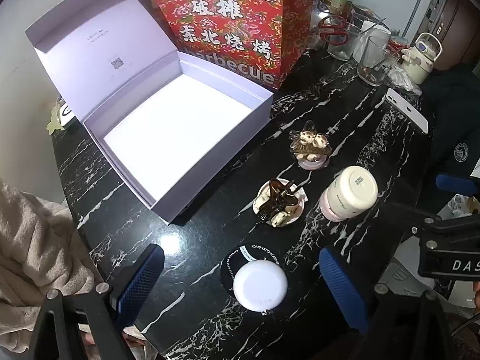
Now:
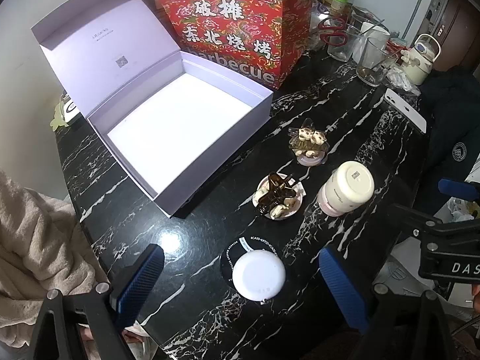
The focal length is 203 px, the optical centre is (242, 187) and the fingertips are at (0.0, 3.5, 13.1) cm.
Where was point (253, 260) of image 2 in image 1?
[254, 271]
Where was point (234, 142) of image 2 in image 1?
[234, 146]
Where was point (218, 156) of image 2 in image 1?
[217, 160]
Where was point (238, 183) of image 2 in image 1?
[238, 189]
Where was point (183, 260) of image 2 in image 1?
[183, 269]
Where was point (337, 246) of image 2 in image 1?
[339, 250]
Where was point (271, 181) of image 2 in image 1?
[272, 188]
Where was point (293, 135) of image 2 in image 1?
[294, 138]
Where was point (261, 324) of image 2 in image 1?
[262, 332]
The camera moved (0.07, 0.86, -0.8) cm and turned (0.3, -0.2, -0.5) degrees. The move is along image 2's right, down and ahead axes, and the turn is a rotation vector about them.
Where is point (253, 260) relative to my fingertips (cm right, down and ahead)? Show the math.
Same point in image 1: (254, 271)
Lens distortion: too large to triangulate
Estimated depth: about 17.5 cm
Right of the camera: about 1.0 cm
Down from the camera: about 6.6 cm
From the fingertips = (right, down, depth) - fingertips = (1.0, 6.6, 17.5) - (0.0, 3.5, 13.1) = (1.0, 3.1, 4.4) cm
Between the fingers? no
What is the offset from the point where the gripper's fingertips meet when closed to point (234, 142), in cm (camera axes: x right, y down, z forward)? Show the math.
Same point in image 1: (234, 146)
Lens distortion: small
Corrected for the turn = (234, 146) rotated by (-0.3, 0.2, 0.5) degrees = (235, 147)
Shift in y = 147 - 142 = 5 px, too small to triangulate
Estimated depth: about 27.4 cm
Right of the camera = (x - centre x) * depth / focal length = (234 - 242) * 27.4 / 203 = -1.1 cm
Down from the camera = (y - centre y) * depth / focal length = (142 - 187) * 27.4 / 203 = -6.1 cm
From the fingertips = (right, down, depth) - fingertips = (-1.1, -6.1, 27.4) - (0.0, 3.5, 13.1) = (-1.1, -9.6, 14.3) cm
Between the fingers? no
